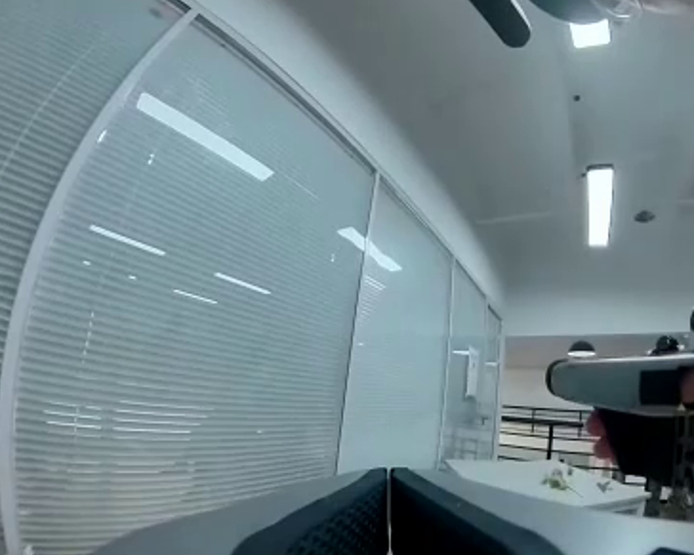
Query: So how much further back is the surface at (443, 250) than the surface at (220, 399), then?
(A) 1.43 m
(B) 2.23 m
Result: A
